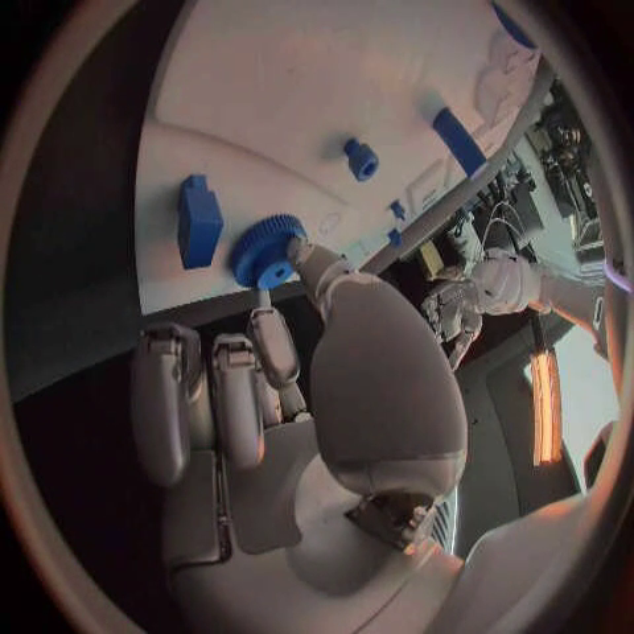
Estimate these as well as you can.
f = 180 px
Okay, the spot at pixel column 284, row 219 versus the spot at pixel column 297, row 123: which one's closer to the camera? The spot at pixel column 297, row 123 is nearer the lens.
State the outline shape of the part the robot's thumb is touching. Round with a toothed edge
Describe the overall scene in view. A grey robotic hand reaches toward a pale surface and pinches a blue gear, with several other blue parts spread around it. Another robotic hand and a cluttered background with dark equipment are visible on the right.
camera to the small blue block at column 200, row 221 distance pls I'd estimate 4.8 centimetres.
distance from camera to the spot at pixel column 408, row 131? Somewhere near 7.6 centimetres.
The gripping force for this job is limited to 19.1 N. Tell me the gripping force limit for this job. The gripping force limit is 19.1 N.
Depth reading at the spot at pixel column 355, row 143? Roughly 6.6 centimetres.
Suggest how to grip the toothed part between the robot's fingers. Pinch it gently by the rim.
